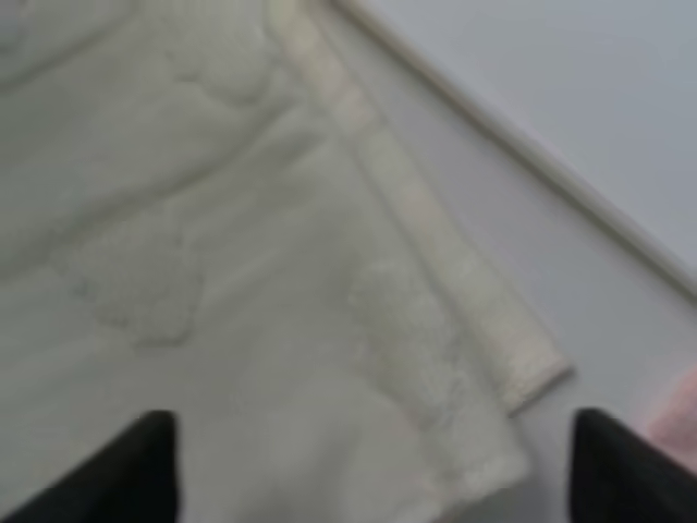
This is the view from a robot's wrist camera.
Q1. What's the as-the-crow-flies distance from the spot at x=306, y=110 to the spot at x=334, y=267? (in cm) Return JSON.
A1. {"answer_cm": 4.4}

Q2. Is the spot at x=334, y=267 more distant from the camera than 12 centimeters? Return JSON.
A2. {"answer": true}

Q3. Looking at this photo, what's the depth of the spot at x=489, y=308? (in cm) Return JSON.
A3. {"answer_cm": 17.3}

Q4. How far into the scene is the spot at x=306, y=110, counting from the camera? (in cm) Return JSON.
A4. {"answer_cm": 18.0}

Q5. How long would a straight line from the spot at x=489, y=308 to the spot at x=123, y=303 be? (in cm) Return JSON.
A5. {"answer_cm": 9.6}

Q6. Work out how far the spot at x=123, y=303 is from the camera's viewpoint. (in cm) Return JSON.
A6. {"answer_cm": 17.1}

